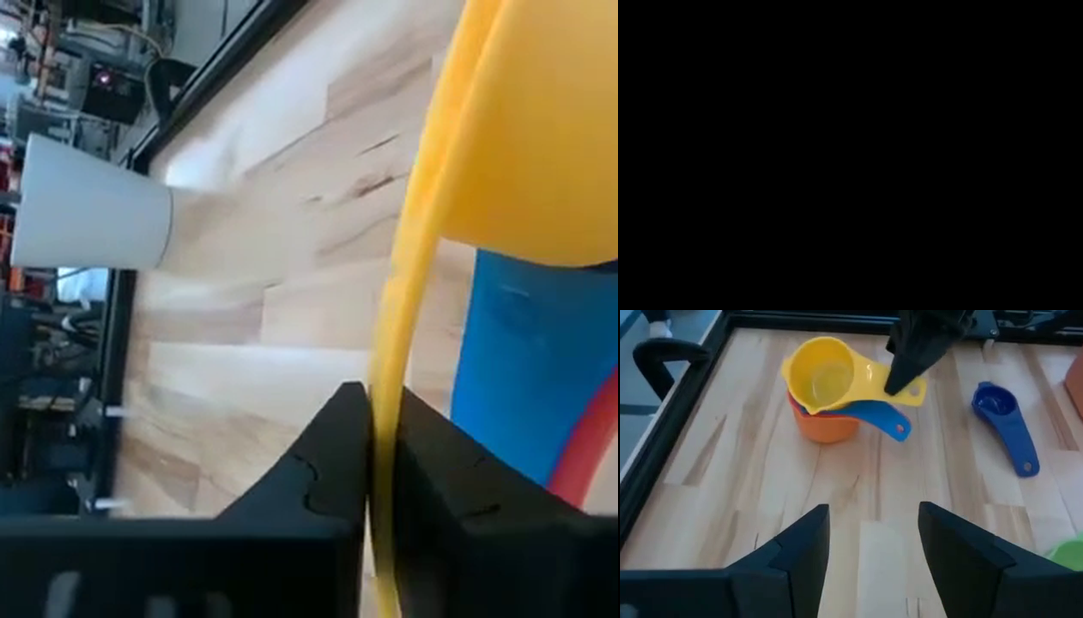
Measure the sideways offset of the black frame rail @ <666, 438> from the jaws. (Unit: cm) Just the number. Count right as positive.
-22.4

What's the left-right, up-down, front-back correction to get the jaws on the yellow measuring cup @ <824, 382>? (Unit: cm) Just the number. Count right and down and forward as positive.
-3.7, -3.8, 22.0

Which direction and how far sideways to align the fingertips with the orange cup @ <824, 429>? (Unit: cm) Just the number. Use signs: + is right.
-3.6

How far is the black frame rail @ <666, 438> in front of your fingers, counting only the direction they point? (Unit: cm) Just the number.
21.7

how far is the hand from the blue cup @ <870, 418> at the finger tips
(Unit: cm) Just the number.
18.8

